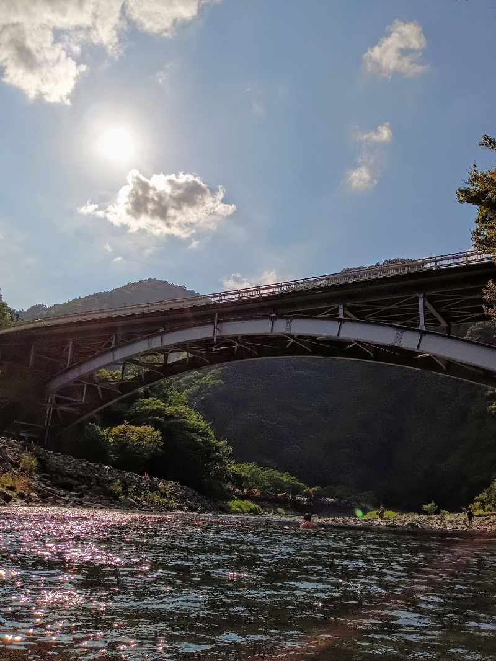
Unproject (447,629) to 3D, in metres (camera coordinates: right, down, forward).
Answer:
(2.13, 3.19, 5.47)

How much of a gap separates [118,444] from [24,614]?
3611 cm

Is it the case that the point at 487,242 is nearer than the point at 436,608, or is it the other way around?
the point at 436,608

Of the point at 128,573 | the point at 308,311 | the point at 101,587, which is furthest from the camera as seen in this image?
the point at 308,311

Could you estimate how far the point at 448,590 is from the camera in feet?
26.5

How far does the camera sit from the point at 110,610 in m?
5.29

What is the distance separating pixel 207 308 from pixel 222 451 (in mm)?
17224

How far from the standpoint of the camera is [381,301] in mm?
28828

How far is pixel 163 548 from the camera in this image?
11078 millimetres

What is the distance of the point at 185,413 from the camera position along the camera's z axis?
4672 cm

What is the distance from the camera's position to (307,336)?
3128 centimetres

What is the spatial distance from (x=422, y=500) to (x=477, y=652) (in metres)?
81.6

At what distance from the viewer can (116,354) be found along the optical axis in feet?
123

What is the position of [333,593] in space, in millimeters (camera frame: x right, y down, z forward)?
(1207, 3690, 7203)

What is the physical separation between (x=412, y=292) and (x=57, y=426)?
101ft

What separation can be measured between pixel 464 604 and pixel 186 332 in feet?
95.5

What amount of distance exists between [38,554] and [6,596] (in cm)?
347

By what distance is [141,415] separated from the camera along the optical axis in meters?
45.1

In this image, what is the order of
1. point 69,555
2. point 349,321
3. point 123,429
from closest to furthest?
point 69,555 < point 349,321 < point 123,429

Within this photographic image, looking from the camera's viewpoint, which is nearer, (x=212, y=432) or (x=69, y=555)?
(x=69, y=555)

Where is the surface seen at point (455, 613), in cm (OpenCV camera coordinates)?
(256, 349, 632)

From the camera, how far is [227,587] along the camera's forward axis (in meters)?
7.09

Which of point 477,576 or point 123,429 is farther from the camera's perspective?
point 123,429
